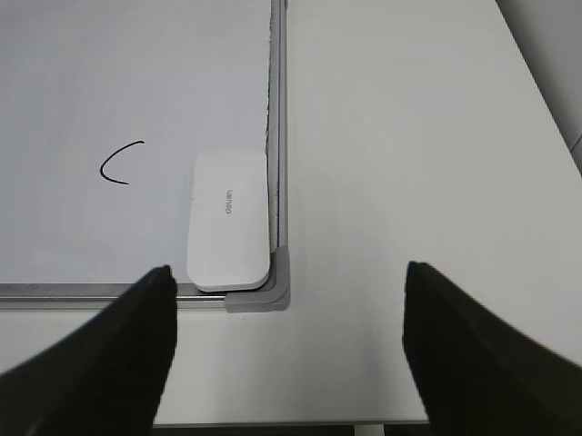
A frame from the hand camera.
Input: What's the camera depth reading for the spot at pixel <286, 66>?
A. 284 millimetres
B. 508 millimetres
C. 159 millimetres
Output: B.
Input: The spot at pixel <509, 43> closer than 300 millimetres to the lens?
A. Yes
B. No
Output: B.
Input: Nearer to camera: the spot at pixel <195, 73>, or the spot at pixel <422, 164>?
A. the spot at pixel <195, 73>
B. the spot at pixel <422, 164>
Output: B.
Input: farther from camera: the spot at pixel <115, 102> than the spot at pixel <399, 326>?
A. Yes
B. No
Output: A.
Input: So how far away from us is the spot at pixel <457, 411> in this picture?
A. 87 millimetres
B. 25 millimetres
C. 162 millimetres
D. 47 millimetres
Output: A.
